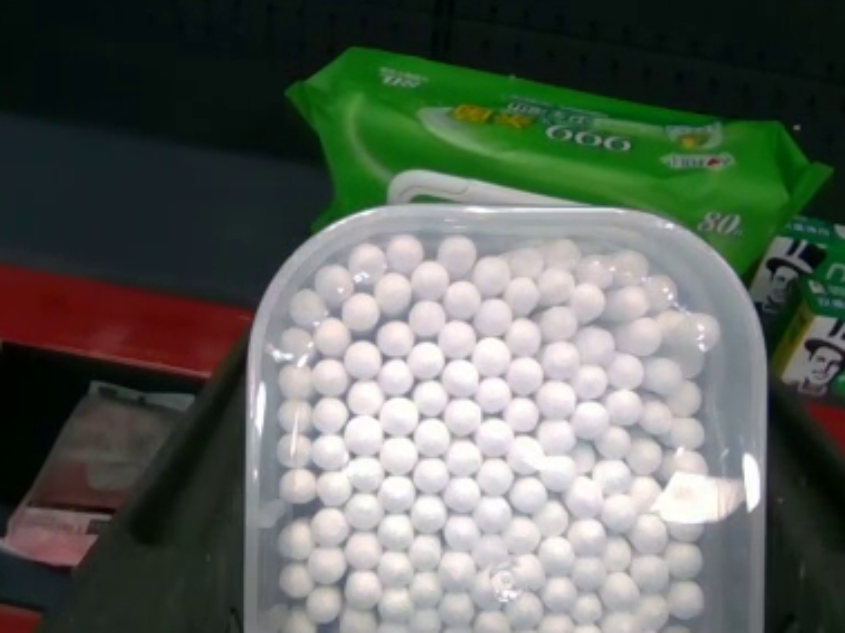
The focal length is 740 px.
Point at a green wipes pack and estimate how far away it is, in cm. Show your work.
Location: (439, 133)
Endpoints: (320, 135), (813, 190)
Size in the image = √((813 - 320)² + (190 - 135)²) = 496 px
Actual size ≈ 19.4 cm
Depth = focal length · actual size / size in the image = 740 · 19.4 / 496 = 28.9 cm
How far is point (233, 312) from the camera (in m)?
0.353
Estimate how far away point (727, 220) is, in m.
0.282
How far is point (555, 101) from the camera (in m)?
0.317
